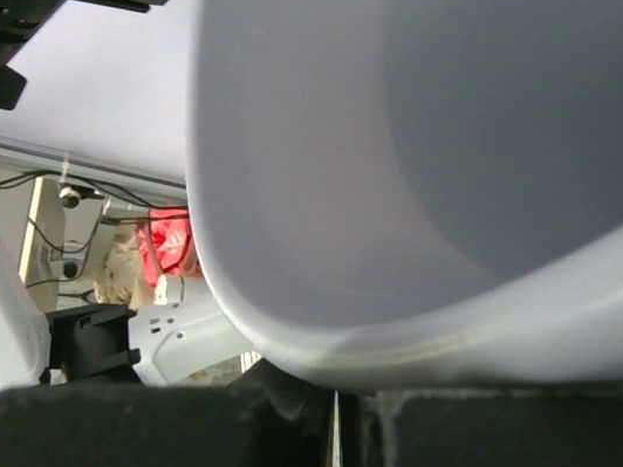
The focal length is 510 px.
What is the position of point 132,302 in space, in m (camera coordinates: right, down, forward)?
(-0.300, 0.117, 0.870)

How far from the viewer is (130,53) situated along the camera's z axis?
0.602 metres

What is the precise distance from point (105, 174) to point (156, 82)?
16.5cm

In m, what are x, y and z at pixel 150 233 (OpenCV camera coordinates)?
(-0.266, 0.000, 0.857)

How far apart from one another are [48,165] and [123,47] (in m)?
0.207

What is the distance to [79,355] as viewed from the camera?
0.436 metres

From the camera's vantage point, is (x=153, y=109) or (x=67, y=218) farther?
(x=67, y=218)

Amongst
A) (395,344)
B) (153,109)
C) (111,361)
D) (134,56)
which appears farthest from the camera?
(153,109)

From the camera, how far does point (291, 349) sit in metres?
0.081

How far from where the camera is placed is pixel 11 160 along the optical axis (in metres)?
0.680

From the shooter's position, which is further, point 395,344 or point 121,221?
point 121,221

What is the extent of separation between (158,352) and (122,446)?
429 millimetres

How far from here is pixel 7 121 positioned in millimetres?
655

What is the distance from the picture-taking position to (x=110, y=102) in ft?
2.148

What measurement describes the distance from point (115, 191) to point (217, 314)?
0.377m

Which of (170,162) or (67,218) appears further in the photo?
(67,218)

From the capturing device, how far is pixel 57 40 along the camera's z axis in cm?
57.7

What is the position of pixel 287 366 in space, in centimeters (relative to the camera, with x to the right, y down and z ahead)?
(-0.4, 2.2, 8.2)

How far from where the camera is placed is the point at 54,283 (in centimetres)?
84.7

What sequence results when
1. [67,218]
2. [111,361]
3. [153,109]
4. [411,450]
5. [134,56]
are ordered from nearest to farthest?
[411,450], [111,361], [134,56], [153,109], [67,218]

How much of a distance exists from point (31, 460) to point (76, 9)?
623 mm

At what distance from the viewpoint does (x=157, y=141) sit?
71.7cm

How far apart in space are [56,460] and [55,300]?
90.8 centimetres
